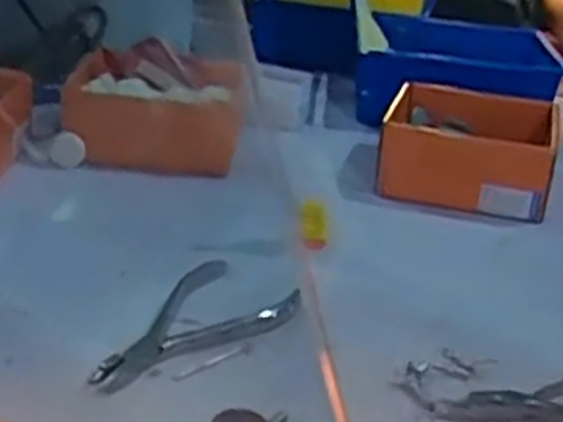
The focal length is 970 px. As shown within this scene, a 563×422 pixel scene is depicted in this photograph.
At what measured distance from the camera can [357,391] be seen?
0.45 metres

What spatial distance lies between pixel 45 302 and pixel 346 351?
154 mm

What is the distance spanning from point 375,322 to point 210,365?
4.11 inches

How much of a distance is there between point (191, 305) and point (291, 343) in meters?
0.06

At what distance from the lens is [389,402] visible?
0.45 meters

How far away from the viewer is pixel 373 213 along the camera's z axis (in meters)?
0.65

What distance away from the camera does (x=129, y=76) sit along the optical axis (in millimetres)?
705

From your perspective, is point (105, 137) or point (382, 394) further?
point (105, 137)

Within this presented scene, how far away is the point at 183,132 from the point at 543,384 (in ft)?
1.02

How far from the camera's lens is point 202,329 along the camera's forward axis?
0.48 metres

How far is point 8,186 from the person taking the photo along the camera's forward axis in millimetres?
635

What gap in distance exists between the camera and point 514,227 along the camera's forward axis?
0.65 meters

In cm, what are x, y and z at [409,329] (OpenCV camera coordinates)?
(6.7, 6.2, 50.9)

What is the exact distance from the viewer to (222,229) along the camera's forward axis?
59.5 centimetres

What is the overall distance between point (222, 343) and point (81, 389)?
0.239ft

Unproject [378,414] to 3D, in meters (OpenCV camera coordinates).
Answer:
(0.044, 0.092, 0.437)

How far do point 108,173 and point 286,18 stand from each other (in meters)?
0.41

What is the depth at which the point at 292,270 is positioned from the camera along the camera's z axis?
545 millimetres

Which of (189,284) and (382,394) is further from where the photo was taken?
(189,284)

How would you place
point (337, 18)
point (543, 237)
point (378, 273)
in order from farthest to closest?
point (337, 18) > point (543, 237) > point (378, 273)

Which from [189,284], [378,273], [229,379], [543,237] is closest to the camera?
[229,379]

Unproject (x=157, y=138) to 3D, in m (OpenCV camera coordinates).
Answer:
(-0.084, -0.049, 0.664)
